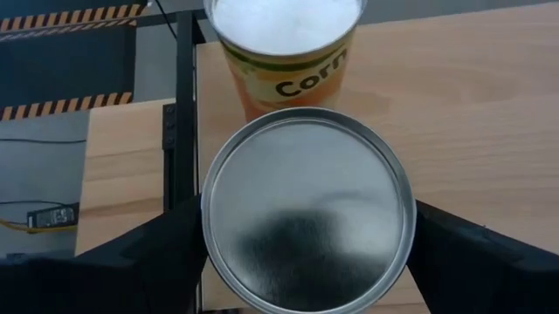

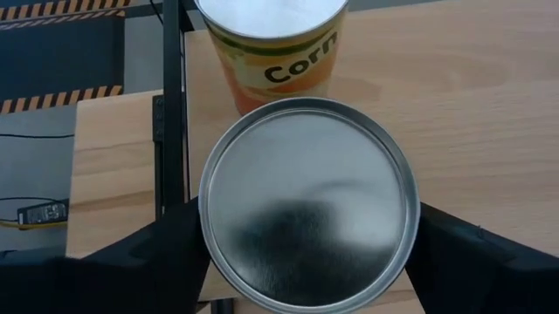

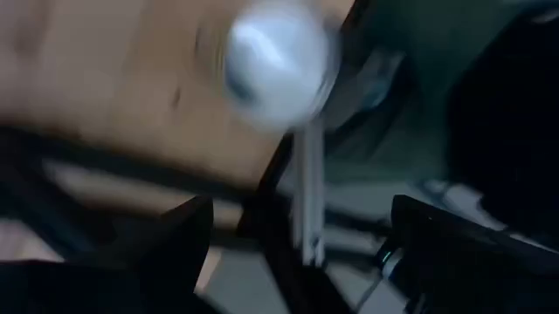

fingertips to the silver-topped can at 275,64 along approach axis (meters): 0.069
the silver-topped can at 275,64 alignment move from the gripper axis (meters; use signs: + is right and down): (-0.014, -0.051)
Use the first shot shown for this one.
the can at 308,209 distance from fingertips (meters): 0.022
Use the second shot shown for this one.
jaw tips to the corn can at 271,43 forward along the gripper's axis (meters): 0.014
